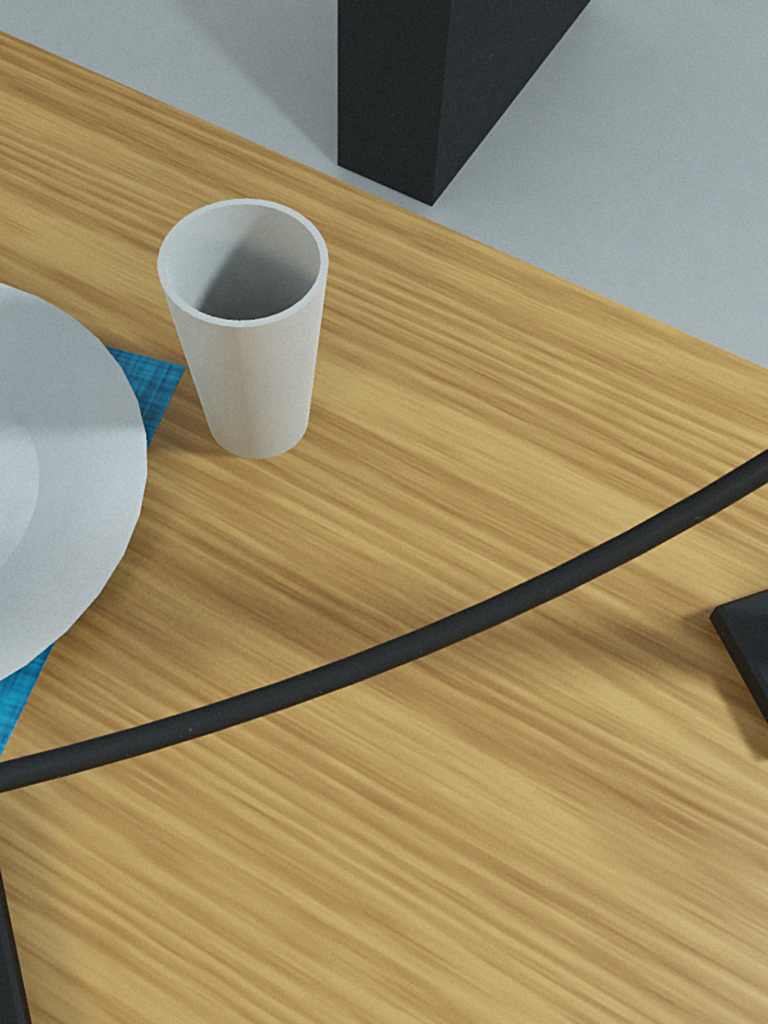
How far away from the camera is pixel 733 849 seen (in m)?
0.460

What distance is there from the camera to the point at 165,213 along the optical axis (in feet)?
2.031

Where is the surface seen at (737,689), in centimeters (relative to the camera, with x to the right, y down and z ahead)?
(14.5, 7.3, 49.4)

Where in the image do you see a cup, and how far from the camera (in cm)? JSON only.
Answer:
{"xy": [243, 283], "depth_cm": 51.5}

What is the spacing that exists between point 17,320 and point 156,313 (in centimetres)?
6.5

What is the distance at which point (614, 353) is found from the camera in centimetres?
58.2

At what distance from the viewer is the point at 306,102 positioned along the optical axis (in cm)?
178.4

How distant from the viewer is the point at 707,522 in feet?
1.755

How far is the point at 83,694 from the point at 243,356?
0.150 m

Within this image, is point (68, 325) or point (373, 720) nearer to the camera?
point (373, 720)

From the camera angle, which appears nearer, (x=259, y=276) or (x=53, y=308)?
(x=259, y=276)

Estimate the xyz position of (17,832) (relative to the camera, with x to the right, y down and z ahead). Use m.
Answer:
(-0.139, 0.121, 0.455)

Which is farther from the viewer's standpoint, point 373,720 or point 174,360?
point 174,360

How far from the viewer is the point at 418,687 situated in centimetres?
49.0

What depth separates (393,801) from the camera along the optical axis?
46.6 cm

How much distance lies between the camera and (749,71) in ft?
6.080

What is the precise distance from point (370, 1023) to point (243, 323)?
0.843ft

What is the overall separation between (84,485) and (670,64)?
1604 mm
